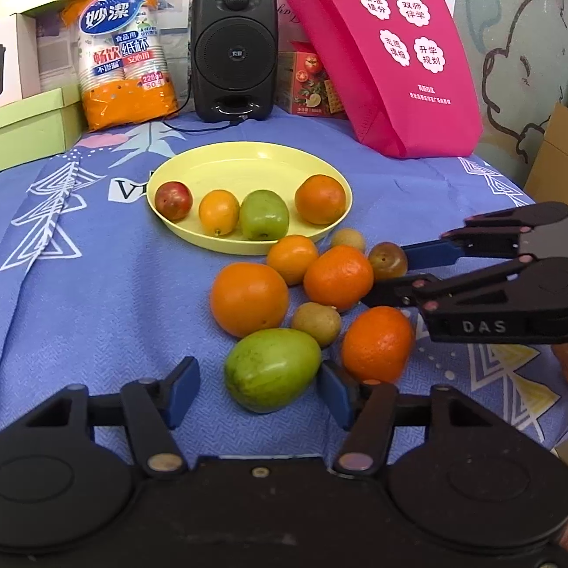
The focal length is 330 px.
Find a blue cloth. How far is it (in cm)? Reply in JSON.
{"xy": [36, 285], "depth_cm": 20.4}
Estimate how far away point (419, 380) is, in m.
0.16
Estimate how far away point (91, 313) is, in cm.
18.8
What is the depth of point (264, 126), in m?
0.44
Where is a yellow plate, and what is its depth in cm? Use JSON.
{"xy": [240, 168], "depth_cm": 33.9}
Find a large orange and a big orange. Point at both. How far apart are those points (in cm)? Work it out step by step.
Large orange: pixel (247, 294), depth ≈ 16.8 cm
Big orange: pixel (340, 277), depth ≈ 18.1 cm
Gap in the image plane ≈ 5.2 cm
Depth gap = 18.1 - 16.8 = 1.3 cm
Total distance = √(gap in the image plane² + depth gap²) = √(5.2² + 1.3²) = 5.4 cm
